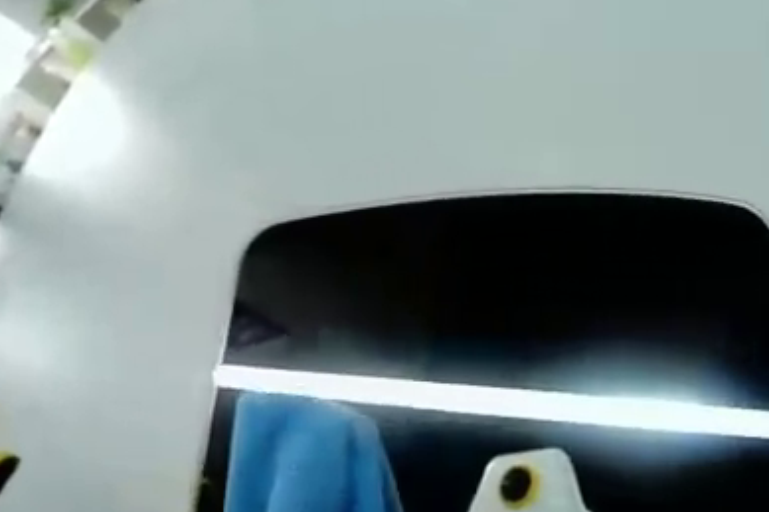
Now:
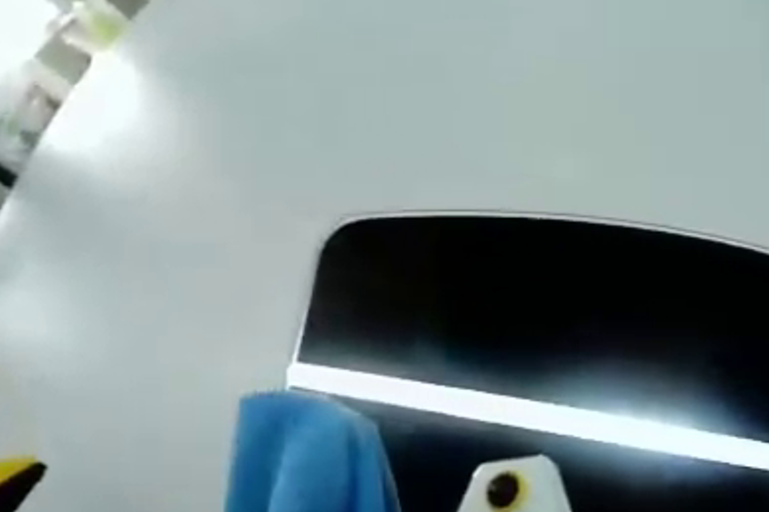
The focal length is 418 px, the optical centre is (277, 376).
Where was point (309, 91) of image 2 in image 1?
[256, 106]
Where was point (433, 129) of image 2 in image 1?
[363, 128]
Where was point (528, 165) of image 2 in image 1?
[450, 148]
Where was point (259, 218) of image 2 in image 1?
[212, 227]
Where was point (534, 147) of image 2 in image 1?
[457, 131]
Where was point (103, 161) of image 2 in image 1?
[80, 187]
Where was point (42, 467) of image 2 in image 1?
[16, 459]
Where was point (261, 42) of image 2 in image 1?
[217, 63]
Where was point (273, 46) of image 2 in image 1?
[227, 66]
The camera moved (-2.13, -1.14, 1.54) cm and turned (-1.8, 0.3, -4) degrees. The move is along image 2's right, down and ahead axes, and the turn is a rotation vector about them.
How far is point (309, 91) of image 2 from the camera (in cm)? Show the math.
In image 1: (256, 106)
Lens distortion: too large to triangulate
Estimated depth ≈ 20.6 cm
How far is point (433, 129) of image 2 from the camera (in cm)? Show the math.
In image 1: (363, 128)
Lens distortion: too large to triangulate
Estimated depth ≈ 15.7 cm
